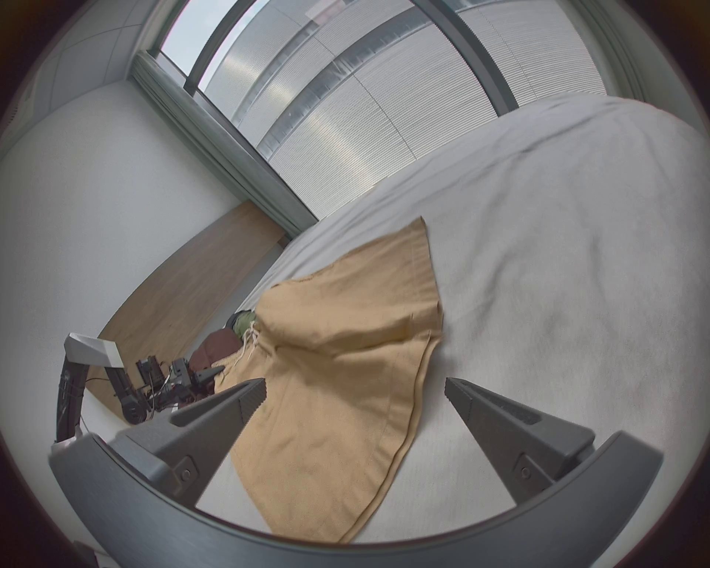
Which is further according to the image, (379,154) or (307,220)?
(307,220)

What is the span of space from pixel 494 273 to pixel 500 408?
0.135 meters

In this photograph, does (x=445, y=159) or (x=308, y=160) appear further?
(x=308, y=160)

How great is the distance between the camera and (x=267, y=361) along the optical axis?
11.25 inches

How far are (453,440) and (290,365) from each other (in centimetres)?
22.3

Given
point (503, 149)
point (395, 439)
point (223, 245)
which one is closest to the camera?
point (395, 439)

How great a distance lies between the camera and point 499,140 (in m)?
0.352

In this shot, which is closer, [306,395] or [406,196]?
[306,395]

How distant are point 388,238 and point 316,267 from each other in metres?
0.249

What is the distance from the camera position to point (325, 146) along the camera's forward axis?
985 mm

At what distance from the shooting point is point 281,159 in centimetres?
109.3

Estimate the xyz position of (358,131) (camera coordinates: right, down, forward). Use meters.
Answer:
(0.029, -0.852, 0.890)

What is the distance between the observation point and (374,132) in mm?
880

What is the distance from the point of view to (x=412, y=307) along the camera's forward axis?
165 mm

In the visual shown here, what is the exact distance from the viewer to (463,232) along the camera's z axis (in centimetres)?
21.9

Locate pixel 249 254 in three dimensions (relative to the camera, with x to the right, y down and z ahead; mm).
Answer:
(-671, -194, 1136)

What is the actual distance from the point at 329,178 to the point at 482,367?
4.175ft

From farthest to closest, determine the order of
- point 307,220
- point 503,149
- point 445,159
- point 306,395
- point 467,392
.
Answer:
point 307,220 → point 445,159 → point 503,149 → point 306,395 → point 467,392

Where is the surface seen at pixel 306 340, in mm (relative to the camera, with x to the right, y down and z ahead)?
(-53, 62, 203)

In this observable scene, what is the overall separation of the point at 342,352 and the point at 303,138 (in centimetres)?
127.8

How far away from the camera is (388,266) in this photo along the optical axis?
0.876ft

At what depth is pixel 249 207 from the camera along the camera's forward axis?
4.039 feet

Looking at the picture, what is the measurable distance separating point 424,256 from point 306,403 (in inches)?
8.88
